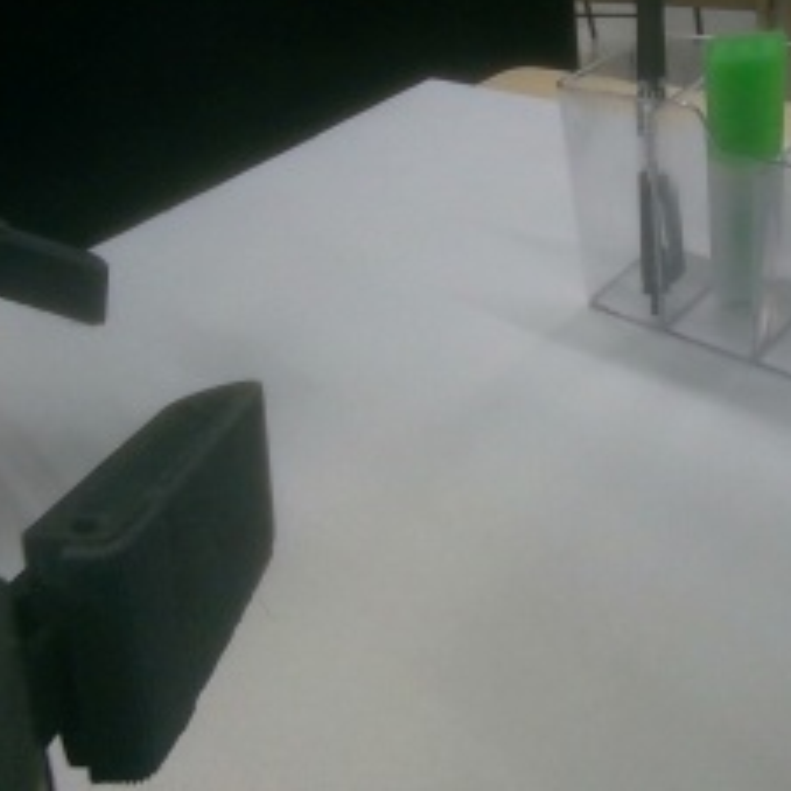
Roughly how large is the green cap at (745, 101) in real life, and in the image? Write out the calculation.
Physical size ≈ 3.7 cm
Edge pixels: (745, 36), (745, 155)
Size in pixels = 155 - 36 = 119 px
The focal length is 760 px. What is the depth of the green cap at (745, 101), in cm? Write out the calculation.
Distance from the camera = focal length * physical size / size in pixels = 760 * 3.7 / 119 = 23.6 cm
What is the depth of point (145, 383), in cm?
36.3
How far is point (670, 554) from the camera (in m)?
0.24
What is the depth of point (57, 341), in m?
0.41
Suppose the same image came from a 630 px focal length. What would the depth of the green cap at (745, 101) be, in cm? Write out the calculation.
Distance from the camera = focal length * physical size / size in pixels = 630 * 3.7 / 119 = 19.6 cm
